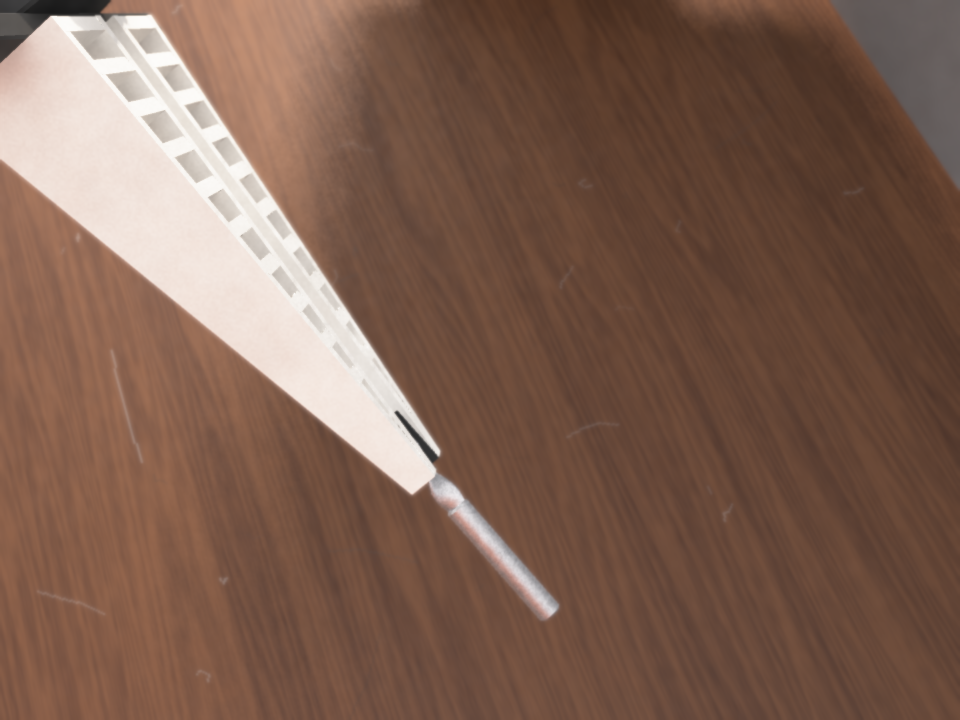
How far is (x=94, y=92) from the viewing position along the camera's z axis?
0.925 feet

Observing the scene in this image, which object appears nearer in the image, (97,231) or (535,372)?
(97,231)

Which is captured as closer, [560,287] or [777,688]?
[777,688]

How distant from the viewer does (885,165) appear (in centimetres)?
61.7

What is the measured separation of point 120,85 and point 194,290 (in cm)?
4.6

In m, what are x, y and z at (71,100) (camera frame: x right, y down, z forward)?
(-0.076, -0.048, 0.282)

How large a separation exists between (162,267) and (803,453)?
1.017 feet

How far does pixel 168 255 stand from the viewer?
296 mm

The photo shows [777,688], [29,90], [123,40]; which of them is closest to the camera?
[29,90]

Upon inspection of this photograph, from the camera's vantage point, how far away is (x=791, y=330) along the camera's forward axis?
57.4 centimetres

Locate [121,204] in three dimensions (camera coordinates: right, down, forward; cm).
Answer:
(-6.9, -3.0, 29.1)

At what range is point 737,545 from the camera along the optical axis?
525 millimetres

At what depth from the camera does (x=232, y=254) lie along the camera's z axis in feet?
0.975

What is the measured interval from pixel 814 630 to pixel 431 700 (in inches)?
5.13

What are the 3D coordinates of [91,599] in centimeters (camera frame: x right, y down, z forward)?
(-13.2, 8.2, 51.5)

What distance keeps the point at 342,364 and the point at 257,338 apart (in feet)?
0.060

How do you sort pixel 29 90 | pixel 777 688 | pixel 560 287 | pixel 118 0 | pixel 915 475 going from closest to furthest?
pixel 29 90 < pixel 777 688 < pixel 915 475 < pixel 560 287 < pixel 118 0

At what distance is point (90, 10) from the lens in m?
0.327

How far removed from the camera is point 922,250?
0.594 m

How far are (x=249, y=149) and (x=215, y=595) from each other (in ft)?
0.652

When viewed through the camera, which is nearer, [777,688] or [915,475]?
[777,688]

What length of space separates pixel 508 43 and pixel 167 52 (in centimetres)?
33.3

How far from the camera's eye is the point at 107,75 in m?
0.287
